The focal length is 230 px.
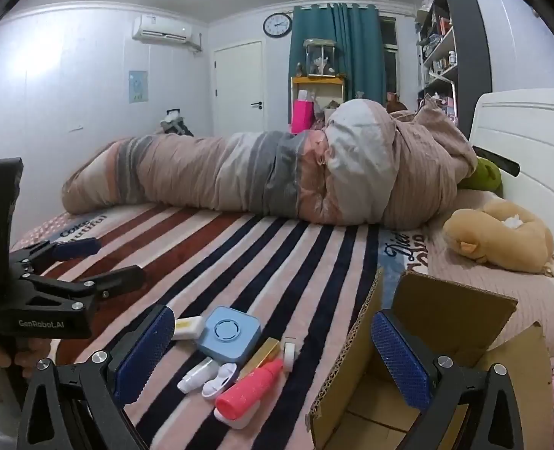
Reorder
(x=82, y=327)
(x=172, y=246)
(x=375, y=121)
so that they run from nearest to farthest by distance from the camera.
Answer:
(x=82, y=327), (x=375, y=121), (x=172, y=246)

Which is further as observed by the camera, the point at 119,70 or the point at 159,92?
the point at 159,92

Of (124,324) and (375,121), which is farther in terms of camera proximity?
(375,121)

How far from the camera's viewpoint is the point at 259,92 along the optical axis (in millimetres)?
2901

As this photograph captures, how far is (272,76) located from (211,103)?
1070mm

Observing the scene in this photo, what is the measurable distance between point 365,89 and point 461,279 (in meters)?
2.721

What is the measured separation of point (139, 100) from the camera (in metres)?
2.095

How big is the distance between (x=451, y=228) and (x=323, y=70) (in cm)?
264.7

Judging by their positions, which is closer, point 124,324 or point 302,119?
point 124,324

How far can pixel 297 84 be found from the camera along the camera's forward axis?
2521 millimetres

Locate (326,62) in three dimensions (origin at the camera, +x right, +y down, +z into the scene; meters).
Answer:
(0.595, -1.938, 2.235)

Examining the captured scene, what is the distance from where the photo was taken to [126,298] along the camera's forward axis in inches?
14.62

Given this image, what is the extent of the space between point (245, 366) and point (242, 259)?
274mm

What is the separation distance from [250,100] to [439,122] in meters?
3.032

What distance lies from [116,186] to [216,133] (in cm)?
299.3

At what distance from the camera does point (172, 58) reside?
230.5 centimetres

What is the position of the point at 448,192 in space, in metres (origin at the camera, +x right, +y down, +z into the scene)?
(0.439, -0.091, 0.479)

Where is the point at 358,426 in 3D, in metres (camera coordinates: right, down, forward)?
(0.097, 0.227, 0.181)

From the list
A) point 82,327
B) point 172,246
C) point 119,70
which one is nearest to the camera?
point 82,327

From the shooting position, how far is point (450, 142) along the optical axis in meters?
0.488

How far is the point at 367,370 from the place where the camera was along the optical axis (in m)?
0.241

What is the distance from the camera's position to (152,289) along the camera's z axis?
401mm

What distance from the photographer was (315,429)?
0.298ft
